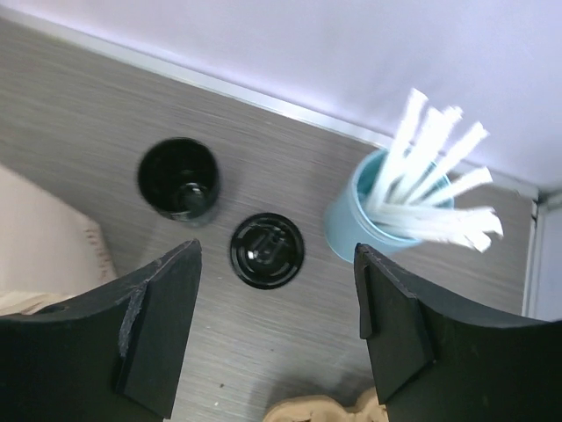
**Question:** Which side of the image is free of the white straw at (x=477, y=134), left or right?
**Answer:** Left

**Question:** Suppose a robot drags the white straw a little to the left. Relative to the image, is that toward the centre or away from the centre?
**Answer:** Toward the centre

